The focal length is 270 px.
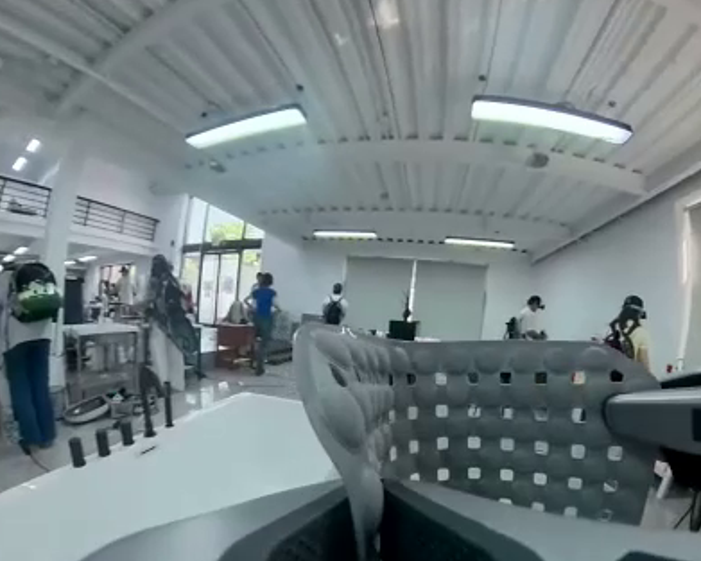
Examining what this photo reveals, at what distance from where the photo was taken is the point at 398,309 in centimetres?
544.7

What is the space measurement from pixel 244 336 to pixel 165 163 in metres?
2.812

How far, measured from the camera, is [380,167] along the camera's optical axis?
3.396 meters

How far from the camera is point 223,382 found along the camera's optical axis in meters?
3.381

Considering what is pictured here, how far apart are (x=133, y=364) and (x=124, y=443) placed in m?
2.731

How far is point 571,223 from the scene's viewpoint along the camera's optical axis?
3.720 metres

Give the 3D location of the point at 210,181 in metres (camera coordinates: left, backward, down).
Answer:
(2.032, -3.869, -1.511)

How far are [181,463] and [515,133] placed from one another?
130.37 inches

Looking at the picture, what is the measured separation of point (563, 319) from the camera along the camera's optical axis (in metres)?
3.849

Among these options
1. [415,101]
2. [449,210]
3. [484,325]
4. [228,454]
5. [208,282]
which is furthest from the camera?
[208,282]

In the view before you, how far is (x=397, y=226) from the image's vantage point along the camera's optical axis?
492.6cm

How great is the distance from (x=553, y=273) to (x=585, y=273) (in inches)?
41.40

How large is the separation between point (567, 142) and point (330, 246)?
14.652 ft

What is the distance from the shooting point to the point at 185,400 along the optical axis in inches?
101.49

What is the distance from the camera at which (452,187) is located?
3627 millimetres

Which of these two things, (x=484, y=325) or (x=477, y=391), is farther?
(x=484, y=325)

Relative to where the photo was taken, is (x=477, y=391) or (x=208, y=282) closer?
(x=477, y=391)

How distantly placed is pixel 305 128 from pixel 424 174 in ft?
5.057

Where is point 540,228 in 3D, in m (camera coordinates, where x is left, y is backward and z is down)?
(-3.116, -4.040, -1.012)

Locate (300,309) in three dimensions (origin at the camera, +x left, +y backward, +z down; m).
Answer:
(1.075, -5.776, 0.591)

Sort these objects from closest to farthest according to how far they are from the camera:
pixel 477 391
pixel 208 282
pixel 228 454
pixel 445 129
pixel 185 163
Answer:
1. pixel 477 391
2. pixel 228 454
3. pixel 445 129
4. pixel 185 163
5. pixel 208 282

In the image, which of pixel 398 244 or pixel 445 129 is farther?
pixel 398 244

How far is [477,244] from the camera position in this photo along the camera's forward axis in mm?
4499
